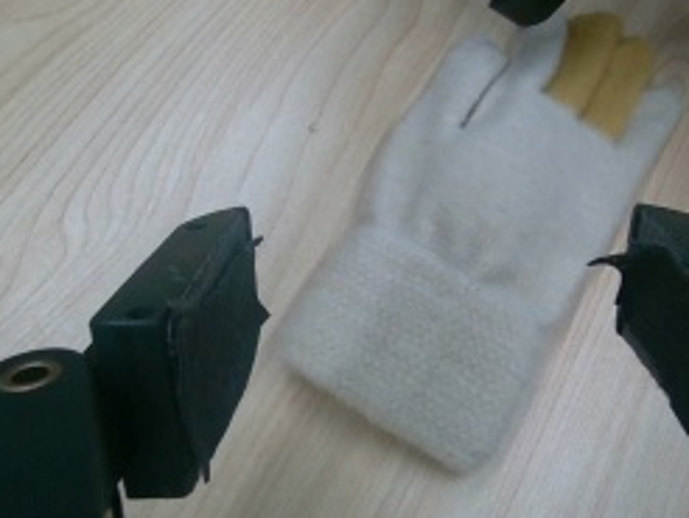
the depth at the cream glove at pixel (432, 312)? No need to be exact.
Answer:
19 centimetres.
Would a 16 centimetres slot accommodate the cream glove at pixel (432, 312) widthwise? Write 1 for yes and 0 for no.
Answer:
1
